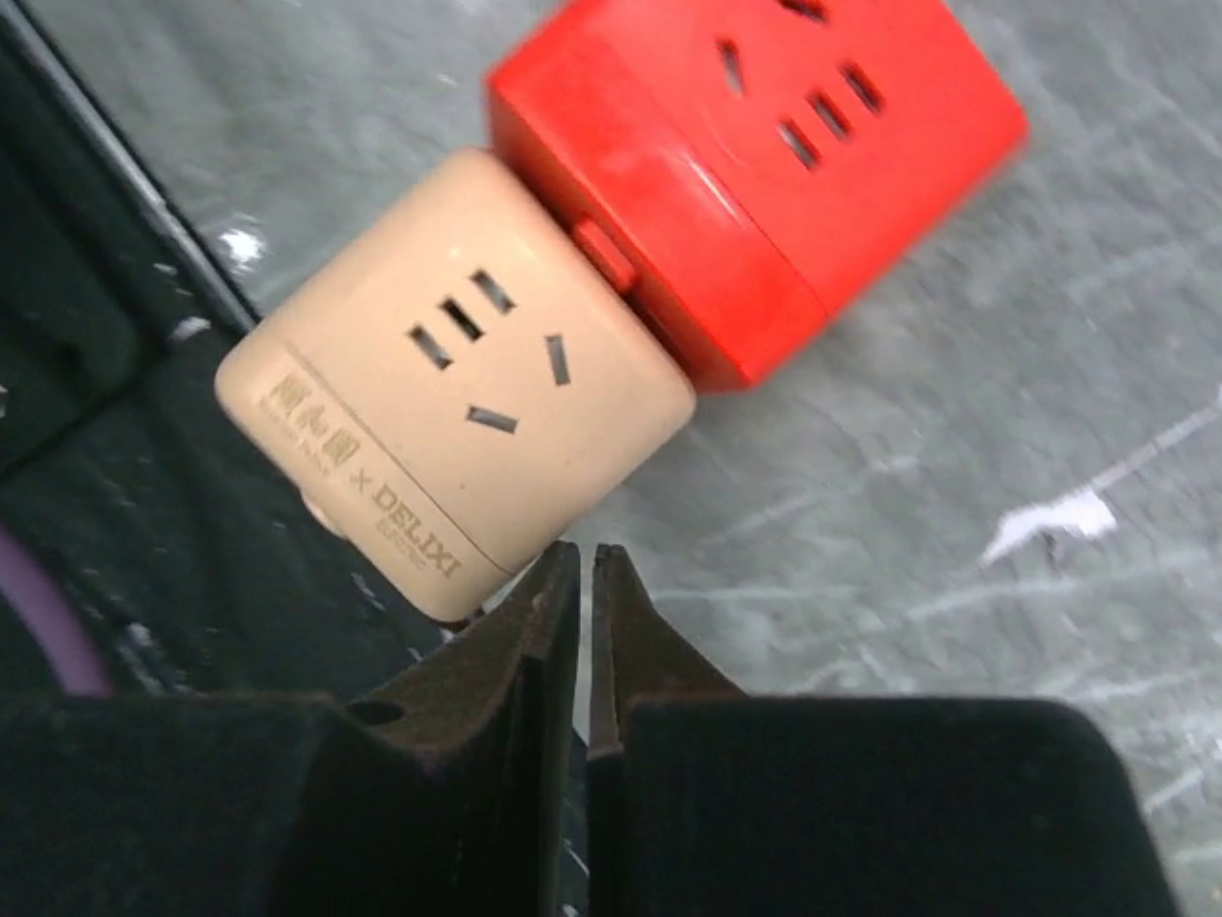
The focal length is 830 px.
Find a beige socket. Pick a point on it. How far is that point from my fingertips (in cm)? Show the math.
Where the fingertips would meet: pixel (584, 559), depth ≈ 14.9 cm
Beige socket: pixel (457, 392), depth ≈ 12.4 cm
Ahead = object depth - fingertip depth = 12.4 - 14.9 = -2.5 cm
Right of the fingertips ≈ -1.8 cm
Down from the fingertips ≈ -2.8 cm
Distance = √(ahead² + right² + down²) = √((-2.5)² + (-1.8)² + (-2.8)²) = 4.2 cm
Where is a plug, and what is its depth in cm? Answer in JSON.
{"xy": [751, 138], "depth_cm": 11.5}
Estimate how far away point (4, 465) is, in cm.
17.9
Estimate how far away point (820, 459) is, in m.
0.190
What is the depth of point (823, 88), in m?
0.115
